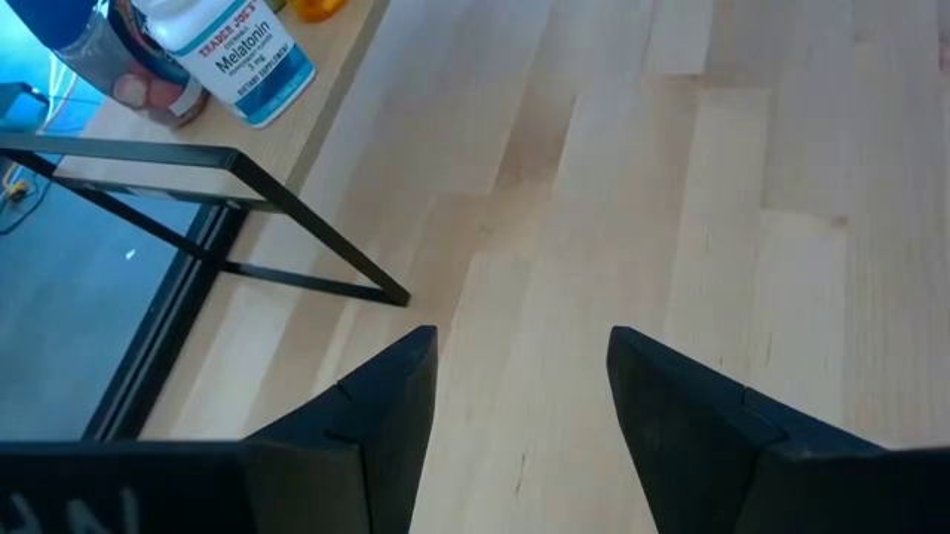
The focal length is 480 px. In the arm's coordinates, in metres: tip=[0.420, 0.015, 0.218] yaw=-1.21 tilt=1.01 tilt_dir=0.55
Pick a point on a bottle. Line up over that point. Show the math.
Bottle: pixel (226, 37)
Where the gripper would land: (604, 512)
Error right in the image ~ -0.125 m
Error up in the image ~ 0.167 m
Image right, in the arm's axes = (cos(yaw), sin(yaw)) = (cos(-1.21), sin(-1.21)) = (0.353, -0.936)
Image up, in the arm's axes = (-sin(yaw), cos(yaw)) = (0.936, 0.353)
Move = error right * image right + error up * image up = -0.125 * (0.353, -0.936) + 0.167 * (0.936, 0.353) = (0.112, 0.176) m
Goal = tip + move = (0.420, 0.015) + (0.112, 0.176) = (0.532, 0.191) m
Length of the move = sqrt(0.112**2 + 0.176**2) = 0.209 m
Lined up already (within 0.02 m)? 0.209 >= 0.02, so no
